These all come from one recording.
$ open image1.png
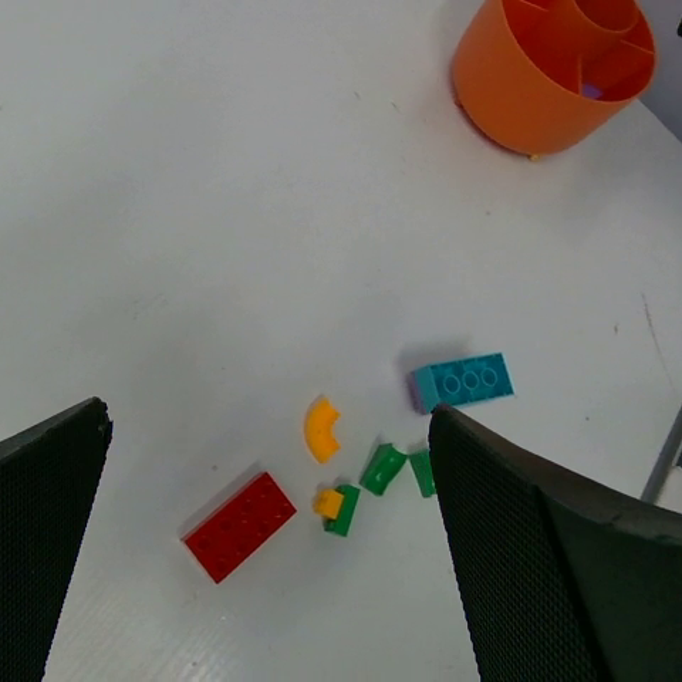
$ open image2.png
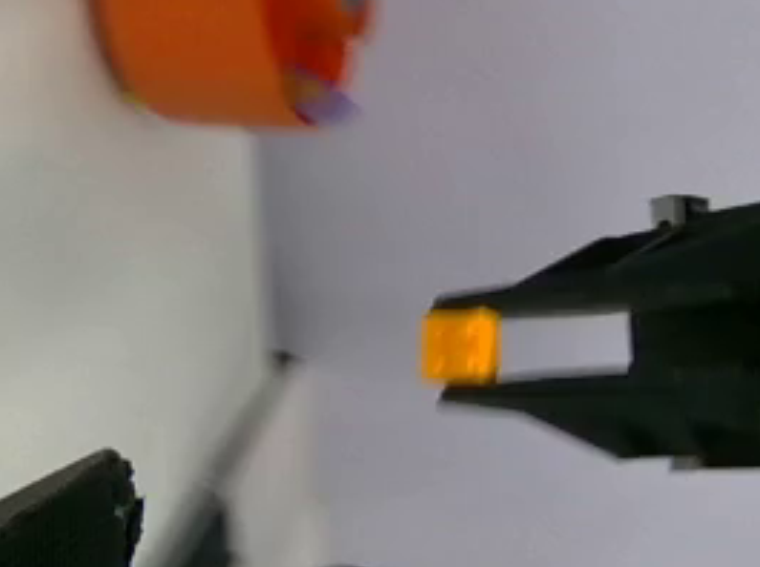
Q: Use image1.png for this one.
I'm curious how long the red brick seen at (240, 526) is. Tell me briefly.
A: 63 mm, roughly.
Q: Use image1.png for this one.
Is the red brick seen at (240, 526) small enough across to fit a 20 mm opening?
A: Nope.
